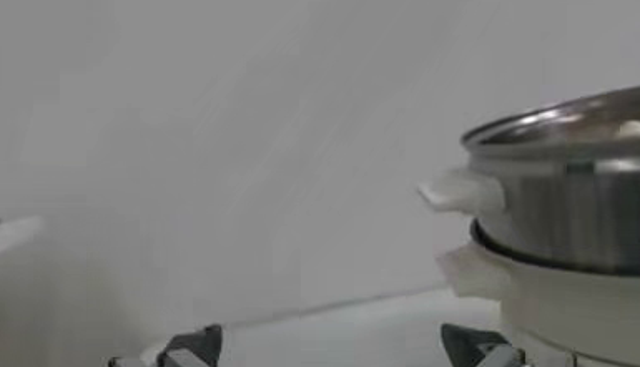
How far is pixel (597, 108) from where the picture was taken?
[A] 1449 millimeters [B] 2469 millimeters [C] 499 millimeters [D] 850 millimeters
C
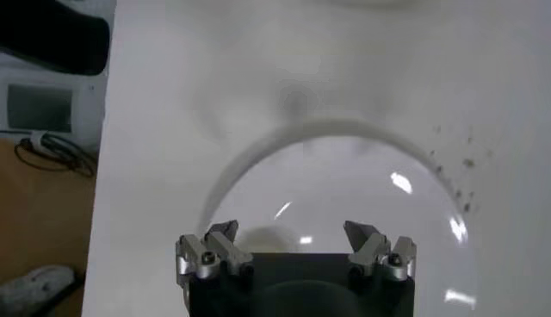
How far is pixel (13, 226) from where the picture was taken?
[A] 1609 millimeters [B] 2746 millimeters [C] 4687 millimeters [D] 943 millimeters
D
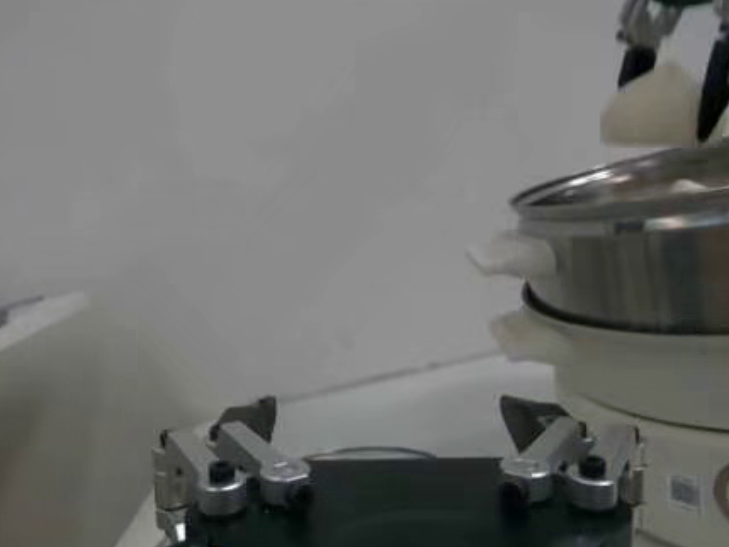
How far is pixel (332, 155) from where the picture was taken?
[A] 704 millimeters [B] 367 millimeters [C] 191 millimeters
A
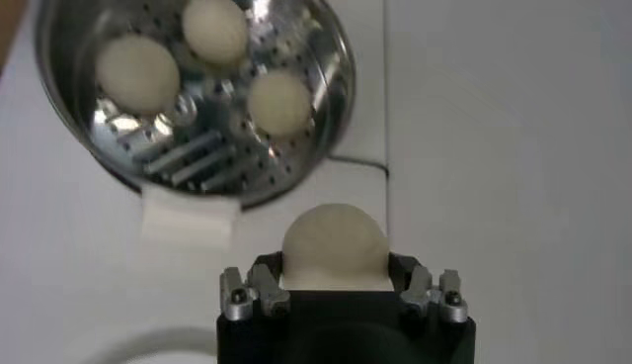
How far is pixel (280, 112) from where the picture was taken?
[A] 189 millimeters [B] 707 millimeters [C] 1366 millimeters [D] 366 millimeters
D
